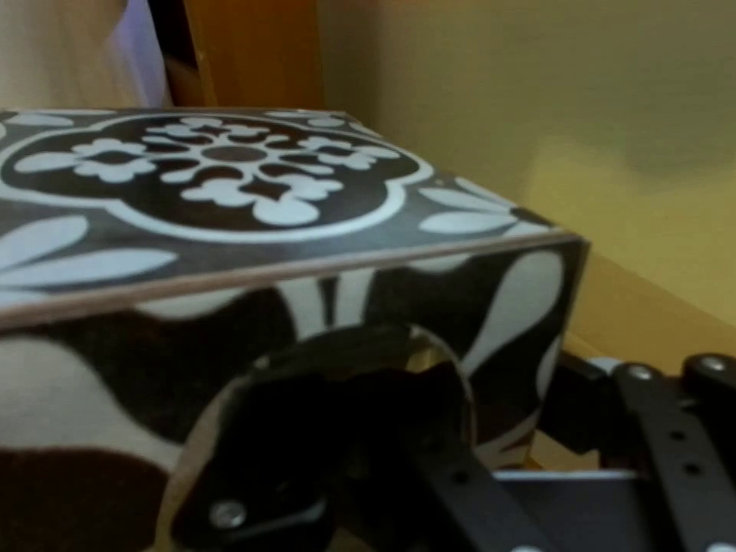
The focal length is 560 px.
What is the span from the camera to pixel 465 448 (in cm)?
9.4

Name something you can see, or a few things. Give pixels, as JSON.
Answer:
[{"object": "tissue box", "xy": [231, 176]}]

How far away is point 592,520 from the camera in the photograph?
0.085m

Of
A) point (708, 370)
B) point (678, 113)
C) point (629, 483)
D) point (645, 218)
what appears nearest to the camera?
point (629, 483)

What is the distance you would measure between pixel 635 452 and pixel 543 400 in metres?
0.026

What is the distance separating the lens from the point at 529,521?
7.5 centimetres

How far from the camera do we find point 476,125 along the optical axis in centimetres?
31.7

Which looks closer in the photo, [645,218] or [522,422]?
[522,422]

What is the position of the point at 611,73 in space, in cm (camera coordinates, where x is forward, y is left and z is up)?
(24.3, -10.7, 8.9)

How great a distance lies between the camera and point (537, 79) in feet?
0.897

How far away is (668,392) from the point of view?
11.5 cm

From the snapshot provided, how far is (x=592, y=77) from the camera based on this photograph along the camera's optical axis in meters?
0.250

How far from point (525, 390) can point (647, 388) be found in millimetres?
27

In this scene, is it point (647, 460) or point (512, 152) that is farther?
point (512, 152)

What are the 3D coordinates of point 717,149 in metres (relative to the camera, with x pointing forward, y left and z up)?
(0.221, -0.141, 0.051)

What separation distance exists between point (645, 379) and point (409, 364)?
0.059m

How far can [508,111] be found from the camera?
11.60 inches
